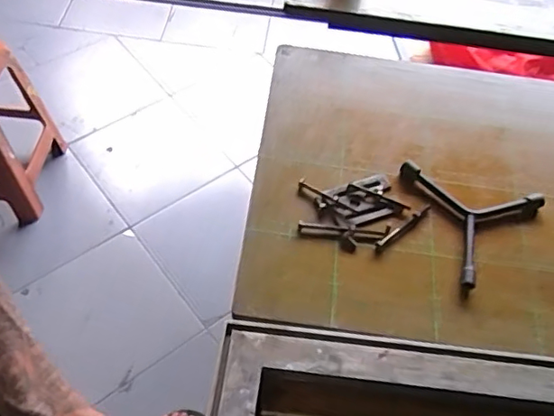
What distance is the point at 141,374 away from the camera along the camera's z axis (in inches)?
55.32

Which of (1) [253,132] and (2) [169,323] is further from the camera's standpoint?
(1) [253,132]

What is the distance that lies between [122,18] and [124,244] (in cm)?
97.6

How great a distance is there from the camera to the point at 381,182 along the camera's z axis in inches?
24.48

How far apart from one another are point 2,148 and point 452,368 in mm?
1266

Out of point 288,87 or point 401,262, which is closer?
point 401,262

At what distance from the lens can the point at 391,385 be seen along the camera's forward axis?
472 mm

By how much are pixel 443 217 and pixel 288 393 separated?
10.30 inches

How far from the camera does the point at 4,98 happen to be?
5.172 ft

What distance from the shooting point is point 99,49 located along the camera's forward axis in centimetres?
199.2

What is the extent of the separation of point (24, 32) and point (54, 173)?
0.641 m

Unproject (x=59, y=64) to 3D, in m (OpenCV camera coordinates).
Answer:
(-0.763, -0.502, 1.935)

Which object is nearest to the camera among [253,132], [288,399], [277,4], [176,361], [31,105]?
[288,399]

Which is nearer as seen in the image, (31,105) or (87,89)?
(31,105)

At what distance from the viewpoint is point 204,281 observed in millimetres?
1538

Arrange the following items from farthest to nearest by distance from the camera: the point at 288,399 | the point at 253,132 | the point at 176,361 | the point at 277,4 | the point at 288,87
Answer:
the point at 277,4
the point at 253,132
the point at 176,361
the point at 288,87
the point at 288,399

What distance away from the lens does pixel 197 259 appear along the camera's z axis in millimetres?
1577

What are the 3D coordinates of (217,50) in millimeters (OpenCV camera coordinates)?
(-212, -565, 1984)

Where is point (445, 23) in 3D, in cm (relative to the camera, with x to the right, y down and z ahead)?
(23.7, -26.0, 78.4)

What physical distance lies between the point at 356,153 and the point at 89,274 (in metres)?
1.108

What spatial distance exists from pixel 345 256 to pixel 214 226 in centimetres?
110.1

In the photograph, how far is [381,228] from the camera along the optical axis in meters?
0.588

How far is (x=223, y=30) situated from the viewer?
2.070 meters
